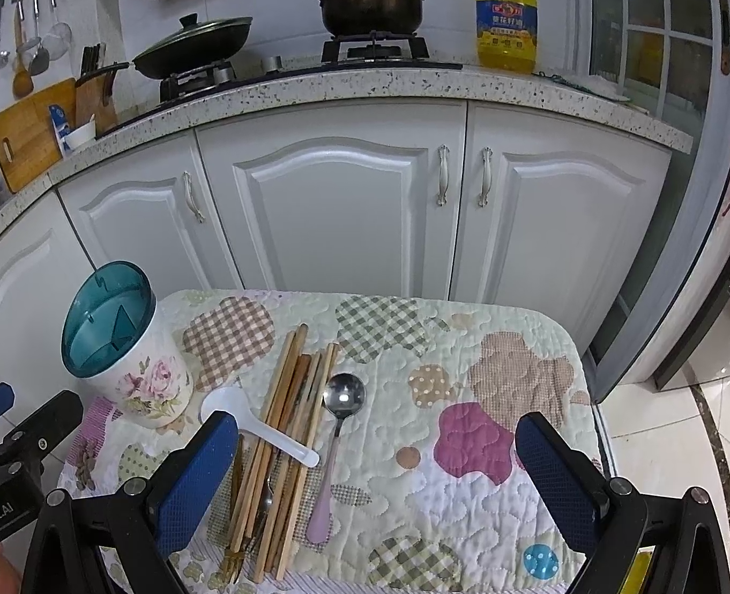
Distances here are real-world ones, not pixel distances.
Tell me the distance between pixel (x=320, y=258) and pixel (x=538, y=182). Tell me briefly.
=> ~0.43 m
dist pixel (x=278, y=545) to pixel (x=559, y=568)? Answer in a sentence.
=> I'd say 0.23 m.
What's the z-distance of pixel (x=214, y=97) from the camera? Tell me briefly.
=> About 0.40 m.
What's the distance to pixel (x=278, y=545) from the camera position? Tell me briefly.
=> 0.20 m or so.
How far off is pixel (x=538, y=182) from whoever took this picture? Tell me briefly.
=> 0.49 m.
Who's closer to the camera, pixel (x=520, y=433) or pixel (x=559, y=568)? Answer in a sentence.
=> That would be pixel (x=520, y=433).
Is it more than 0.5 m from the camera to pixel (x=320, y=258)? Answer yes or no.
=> Yes.
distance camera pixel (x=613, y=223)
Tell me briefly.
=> Estimated at 0.52 m.
